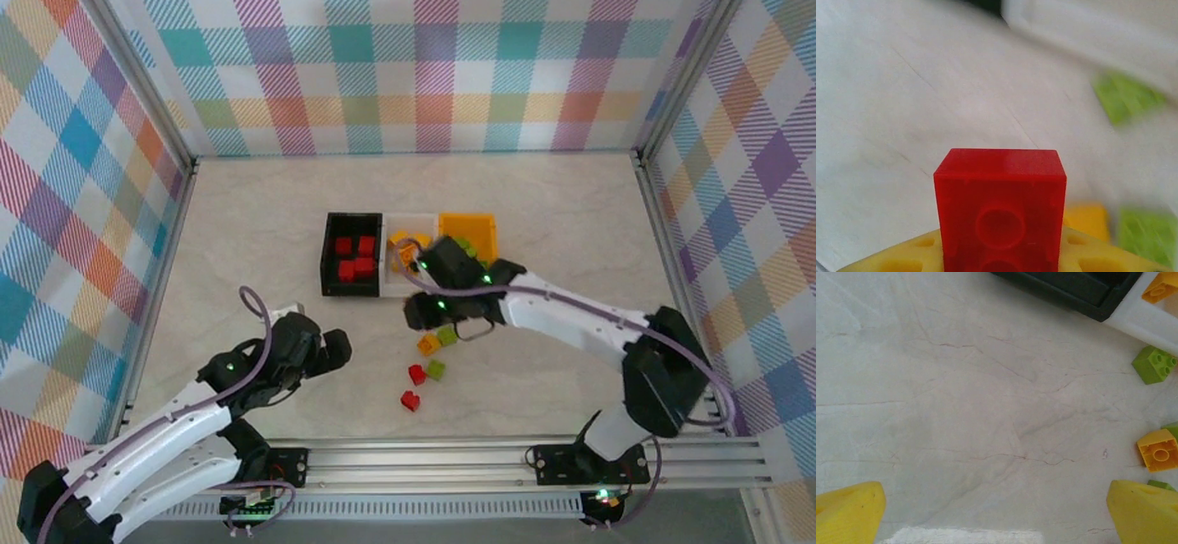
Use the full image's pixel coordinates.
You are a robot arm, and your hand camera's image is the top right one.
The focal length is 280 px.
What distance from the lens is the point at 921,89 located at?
239 mm

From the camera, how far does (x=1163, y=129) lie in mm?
175

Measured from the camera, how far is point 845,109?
27.1 cm

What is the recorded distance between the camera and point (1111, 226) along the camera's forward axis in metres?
0.186

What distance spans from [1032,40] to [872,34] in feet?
0.503

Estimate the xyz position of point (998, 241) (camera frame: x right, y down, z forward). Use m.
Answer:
(0.000, 0.025, 0.064)

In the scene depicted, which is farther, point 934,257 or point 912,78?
point 912,78

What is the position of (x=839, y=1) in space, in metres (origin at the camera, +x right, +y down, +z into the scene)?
(-0.155, -0.132, 0.272)

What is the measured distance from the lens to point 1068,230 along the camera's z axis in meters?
0.083

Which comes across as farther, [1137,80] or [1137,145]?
[1137,145]

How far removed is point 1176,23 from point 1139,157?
0.086 meters

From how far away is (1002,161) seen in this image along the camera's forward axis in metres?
0.068

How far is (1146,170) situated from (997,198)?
152 millimetres

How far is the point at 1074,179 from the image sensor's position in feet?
0.639

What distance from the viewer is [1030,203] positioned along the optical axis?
62mm

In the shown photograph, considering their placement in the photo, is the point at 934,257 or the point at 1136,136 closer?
the point at 934,257

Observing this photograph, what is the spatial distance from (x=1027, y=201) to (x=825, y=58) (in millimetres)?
297
